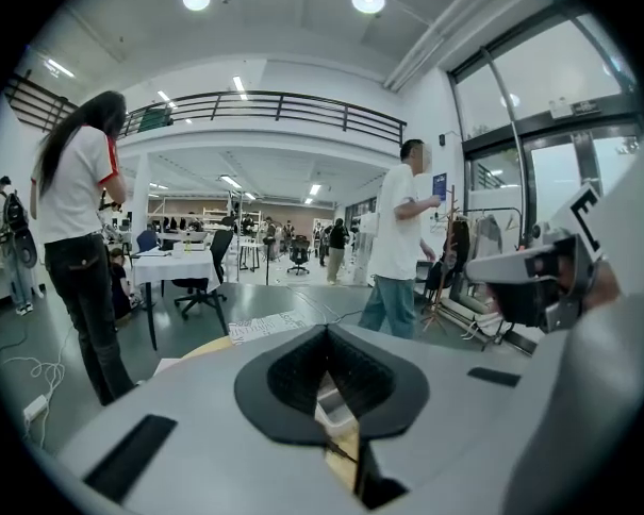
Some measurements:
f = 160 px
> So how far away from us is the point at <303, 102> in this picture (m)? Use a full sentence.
Looking through the camera, the point at <303, 102> is about 2.239 metres away.
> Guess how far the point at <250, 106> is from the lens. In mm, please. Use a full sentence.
From the lens, the point at <250, 106> is about 2076 millimetres away.
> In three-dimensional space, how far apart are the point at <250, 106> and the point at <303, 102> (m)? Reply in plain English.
Straight-line distance, the point at <250, 106> to the point at <303, 102>: 0.994 metres.
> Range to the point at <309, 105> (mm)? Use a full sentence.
The point at <309, 105> lies at roughly 2262 millimetres from the camera.
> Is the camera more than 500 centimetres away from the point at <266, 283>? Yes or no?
no
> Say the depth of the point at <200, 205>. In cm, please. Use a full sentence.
The camera is separated from the point at <200, 205> by 415.6 centimetres.
